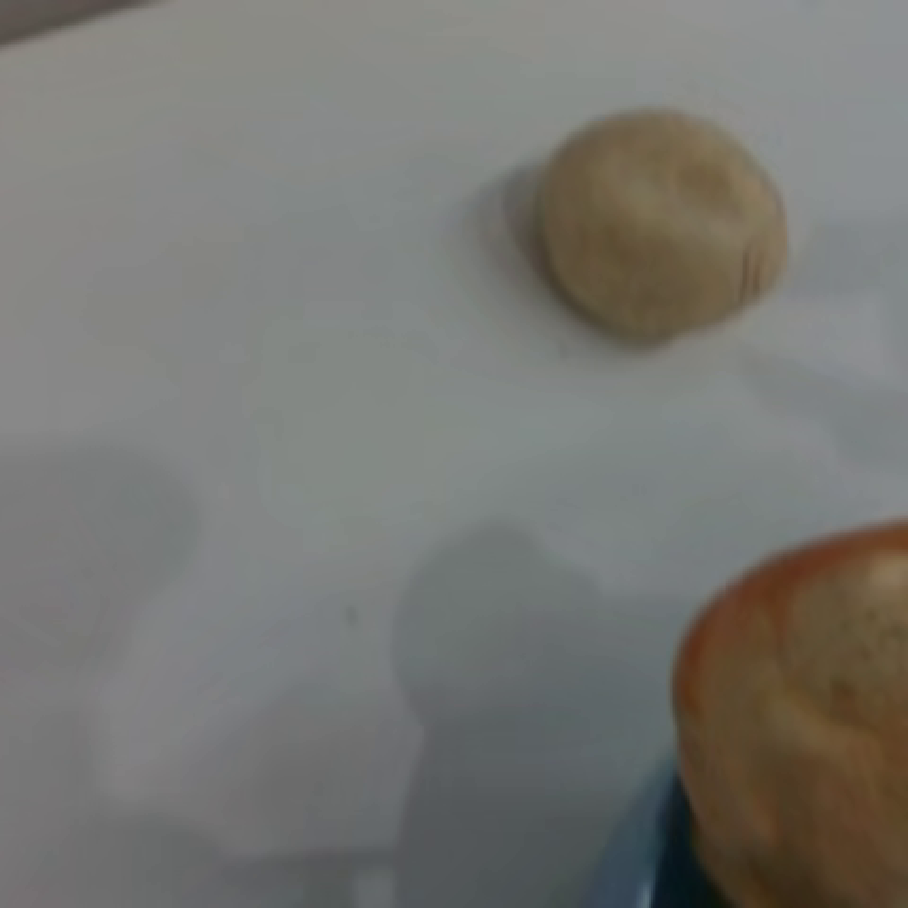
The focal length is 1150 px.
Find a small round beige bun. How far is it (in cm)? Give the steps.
Pixel: (663, 218)
Endpoints: (624, 114), (698, 328)
Span in pixels = √((698 - 624)² + (328 - 114)²) = 226 px
Physical span ≈ 5.8 cm
Depth = focal length · physical span / span in pixels = 1150 · 5.8 / 226 = 29.5 cm
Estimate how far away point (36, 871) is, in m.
0.224
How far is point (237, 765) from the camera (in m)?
0.242
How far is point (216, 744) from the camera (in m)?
0.243
